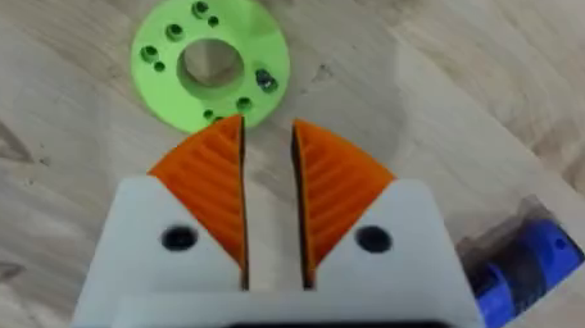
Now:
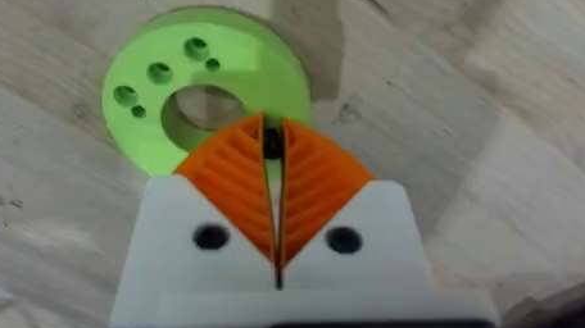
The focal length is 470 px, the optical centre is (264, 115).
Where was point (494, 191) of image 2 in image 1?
[433, 138]
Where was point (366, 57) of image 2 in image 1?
[337, 26]
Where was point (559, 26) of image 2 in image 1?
[468, 3]
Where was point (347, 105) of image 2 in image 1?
[323, 66]
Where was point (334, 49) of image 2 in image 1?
[314, 20]
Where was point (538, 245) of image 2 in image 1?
[469, 186]
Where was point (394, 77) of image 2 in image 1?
[357, 42]
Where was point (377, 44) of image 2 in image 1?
[345, 16]
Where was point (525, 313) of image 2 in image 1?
[464, 253]
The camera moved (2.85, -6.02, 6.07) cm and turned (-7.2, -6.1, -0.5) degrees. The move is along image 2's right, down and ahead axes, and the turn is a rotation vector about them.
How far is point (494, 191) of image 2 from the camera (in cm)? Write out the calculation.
Same point in image 1: (433, 138)
Lens distortion: small
Without the rotation = (433, 138) rotated by (7.2, 6.1, 0.5) degrees = (492, 80)
Disparity in y = 80 - 191 = -111 px
Pixels from centre = 80 - 115 = -35 px
Depth = (focal length × move down - pixels from centre × move ahead) / disparity = (470 × (-6.02) - (-35) × 6.07) / (-111) = (-2829.4 - (-212.45)) / (-111) = -2616.95 / (-111) = 23.6 cm
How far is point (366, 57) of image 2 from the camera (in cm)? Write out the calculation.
Same point in image 1: (337, 26)
Lens distortion: small
Without the rotation = (337, 26) rotated by (7.2, 6.1, 0.5) degrees = (394, -39)
Disparity in y = -39 - 57 = -96 px
Pixels from centre = -39 - 115 = -154 px
Depth = (focal length × move down - pixels from centre × move ahead) / disparity = (470 × (-6.02) - (-154) × 6.07) / (-96) = (-2829.4 - (-934.78)) / (-96) = -1894.62 / (-96) = 19.7 cm
